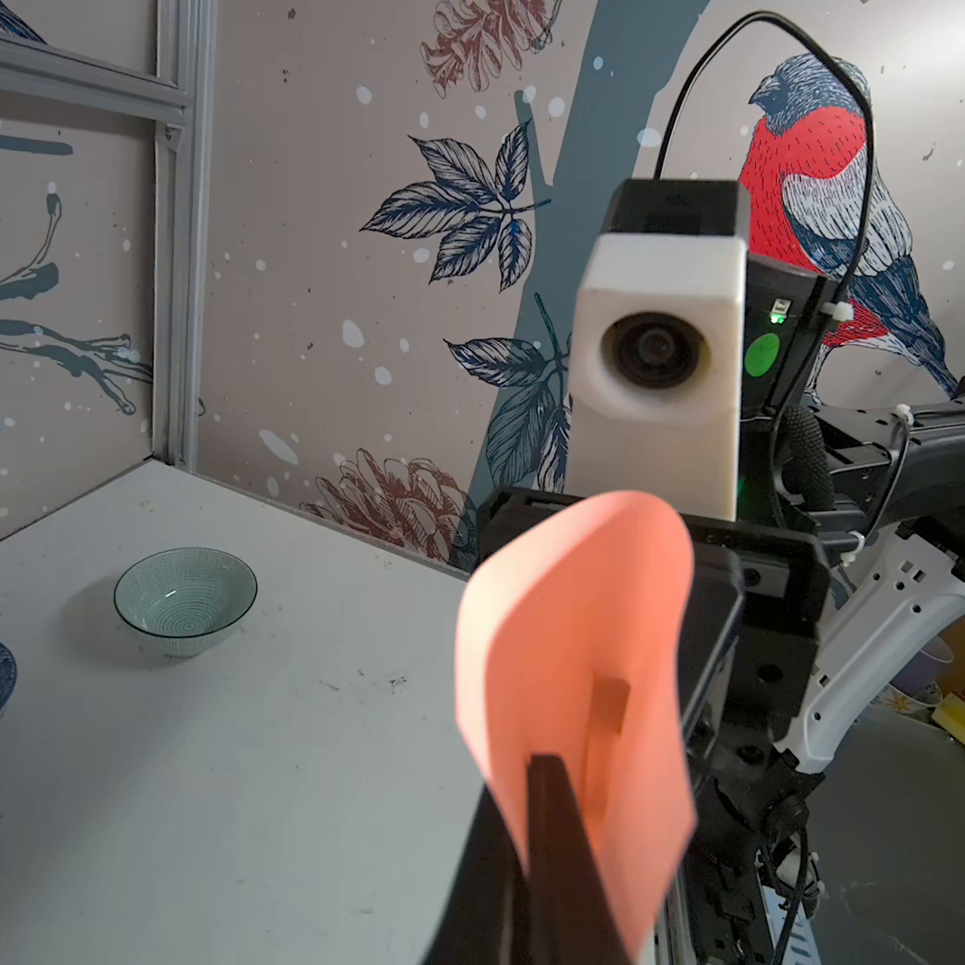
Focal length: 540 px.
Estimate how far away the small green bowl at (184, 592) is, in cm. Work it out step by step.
Actual size ≈ 9.9 cm
Opposite edges: (146, 557), (225, 629)
Size in the image = √((225 - 146)² + (629 - 557)²) = 107 px
Distance = focal length · actual size / size in the image = 540 · 9.9 / 107 = 50.0 cm
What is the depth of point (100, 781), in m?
0.407
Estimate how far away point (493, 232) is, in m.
0.636
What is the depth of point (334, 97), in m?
0.601
